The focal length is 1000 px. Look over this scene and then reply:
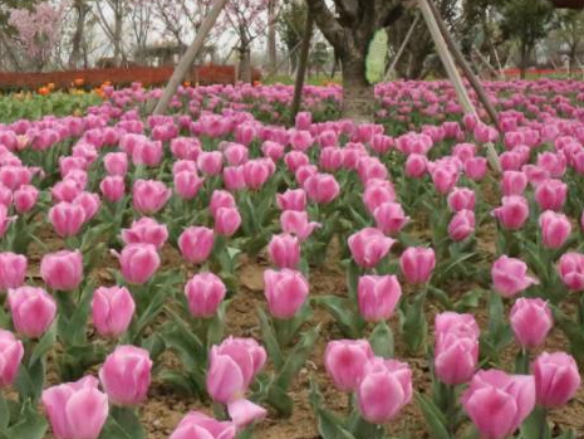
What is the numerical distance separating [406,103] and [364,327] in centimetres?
638

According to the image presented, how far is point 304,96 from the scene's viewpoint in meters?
10.5

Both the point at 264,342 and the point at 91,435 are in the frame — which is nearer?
the point at 91,435

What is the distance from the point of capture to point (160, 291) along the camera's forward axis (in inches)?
110

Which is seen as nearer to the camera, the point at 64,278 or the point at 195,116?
the point at 64,278

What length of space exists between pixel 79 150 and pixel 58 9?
38081 mm

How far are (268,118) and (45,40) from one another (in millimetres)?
34967

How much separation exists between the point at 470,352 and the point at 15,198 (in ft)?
6.89

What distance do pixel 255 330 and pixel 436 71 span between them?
24.3 m

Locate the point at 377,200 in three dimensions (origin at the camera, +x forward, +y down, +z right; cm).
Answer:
(334, -7, 29)

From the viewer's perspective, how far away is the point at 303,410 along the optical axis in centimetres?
243

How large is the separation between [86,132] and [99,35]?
1857 inches

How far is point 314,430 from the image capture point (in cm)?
232

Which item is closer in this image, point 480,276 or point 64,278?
point 64,278

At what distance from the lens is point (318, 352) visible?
112 inches

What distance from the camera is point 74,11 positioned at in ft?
138

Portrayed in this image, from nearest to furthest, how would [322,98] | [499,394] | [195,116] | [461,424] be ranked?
1. [499,394]
2. [461,424]
3. [195,116]
4. [322,98]

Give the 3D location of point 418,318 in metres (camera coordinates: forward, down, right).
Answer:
(2.67, 0.26, 0.34)

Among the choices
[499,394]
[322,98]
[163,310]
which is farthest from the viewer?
[322,98]

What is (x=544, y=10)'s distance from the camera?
28.4 metres

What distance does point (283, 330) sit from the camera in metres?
2.63

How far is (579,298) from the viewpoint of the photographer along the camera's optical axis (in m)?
3.07

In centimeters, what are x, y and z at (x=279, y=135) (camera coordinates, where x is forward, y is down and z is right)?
(533, -45, -7)
